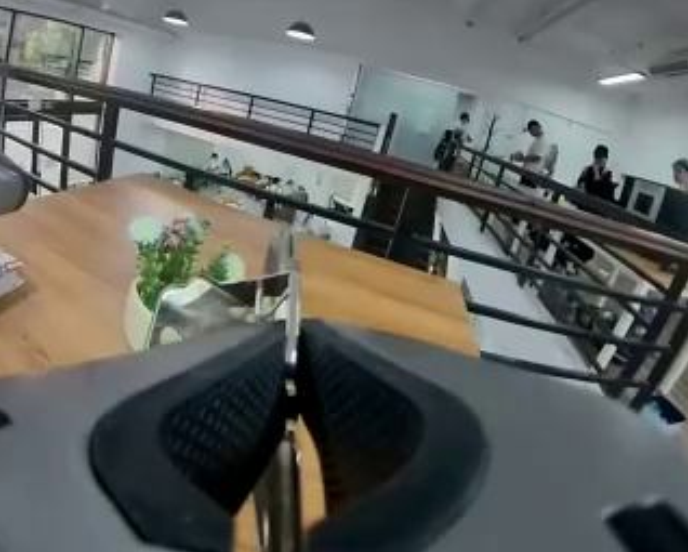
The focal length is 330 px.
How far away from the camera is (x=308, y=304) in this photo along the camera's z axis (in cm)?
61.8

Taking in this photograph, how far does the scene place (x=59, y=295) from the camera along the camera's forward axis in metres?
0.398

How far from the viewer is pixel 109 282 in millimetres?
467

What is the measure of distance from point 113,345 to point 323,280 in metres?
0.420

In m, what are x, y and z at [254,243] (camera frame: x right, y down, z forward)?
(-0.208, -0.070, 0.746)

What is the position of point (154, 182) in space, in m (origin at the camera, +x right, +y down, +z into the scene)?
(-0.569, -0.251, 0.851)

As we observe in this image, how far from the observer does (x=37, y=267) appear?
16.36 inches

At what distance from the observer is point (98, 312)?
0.413 metres

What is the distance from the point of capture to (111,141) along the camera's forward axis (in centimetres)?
108.5

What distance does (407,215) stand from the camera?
3.363 feet

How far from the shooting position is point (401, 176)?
0.958m

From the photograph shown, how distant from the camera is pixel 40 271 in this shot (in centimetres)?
41.1

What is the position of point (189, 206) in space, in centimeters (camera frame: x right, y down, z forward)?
(-41.2, -16.7, 79.7)
